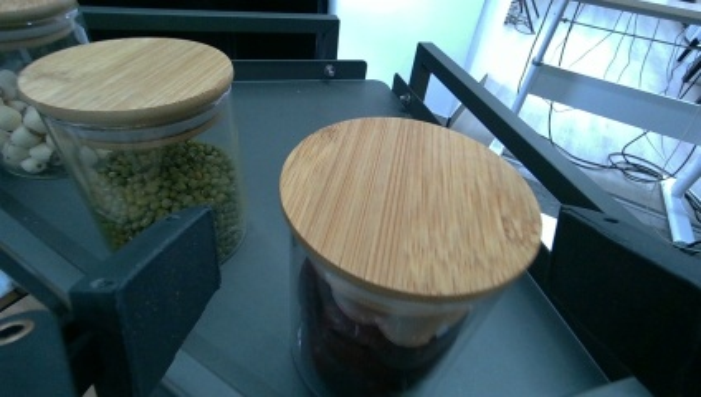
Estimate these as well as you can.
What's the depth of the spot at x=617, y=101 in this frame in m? 1.42 m, roughly.
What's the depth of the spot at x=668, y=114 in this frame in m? 1.38 m, roughly.
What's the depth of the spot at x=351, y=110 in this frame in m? 0.28 m, roughly.
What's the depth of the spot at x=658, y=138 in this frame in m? 1.70 m, roughly.
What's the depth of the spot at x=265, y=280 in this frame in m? 0.15 m, roughly.
